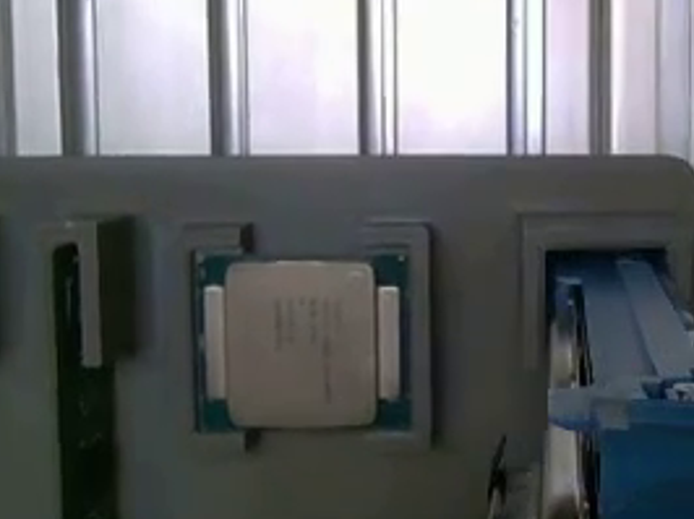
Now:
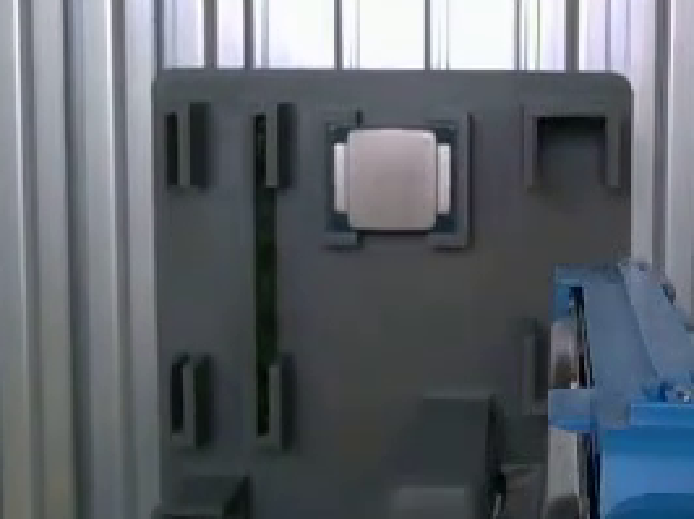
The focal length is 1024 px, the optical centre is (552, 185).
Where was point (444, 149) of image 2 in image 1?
[389, 294]
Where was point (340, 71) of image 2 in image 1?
[218, 156]
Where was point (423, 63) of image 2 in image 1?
[356, 143]
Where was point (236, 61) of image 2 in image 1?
[48, 143]
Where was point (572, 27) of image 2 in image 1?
[601, 79]
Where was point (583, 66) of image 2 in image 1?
[619, 143]
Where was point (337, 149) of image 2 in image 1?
[210, 295]
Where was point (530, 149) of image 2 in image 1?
[534, 299]
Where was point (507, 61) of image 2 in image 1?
[494, 136]
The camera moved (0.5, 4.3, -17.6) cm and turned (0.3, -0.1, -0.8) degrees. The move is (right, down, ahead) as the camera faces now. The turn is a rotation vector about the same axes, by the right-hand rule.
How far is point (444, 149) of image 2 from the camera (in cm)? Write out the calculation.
Same point in image 1: (389, 294)
Lens distortion: small
With the camera's turn undone = (389, 294) rotated by (-0.3, 0.1, 0.8) degrees = (389, 297)
Parallax in y = 297 - 149 = 148 px
Pixels from centre = 297 - 185 = 112 px
Depth = (focal length · move down - pixels from centre · move ahead) / parallax = (1024 · 4.3 - 112 · (-17.6)) / 148 = (4403.2 - (-1971.2)) / 148 = 6374.4 / 148 = 43.1 cm
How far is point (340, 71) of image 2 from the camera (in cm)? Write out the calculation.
Same point in image 1: (218, 156)
Lens distortion: small
With the camera's turn undone = (218, 156) rotated by (-0.3, 0.1, 0.8) degrees = (220, 157)
Parallax in x = 220 - 340 = -120 px
Pixels from centre = 220 - 552 = -332 px
Depth = (focal length · move right - pixels from centre · move ahead) / parallax = (1024 · 0.5 - (-332) · (-17.6)) / (-120) = (512 - 5843.2) / (-120) = -5331.2 / (-120) = 44.4 cm
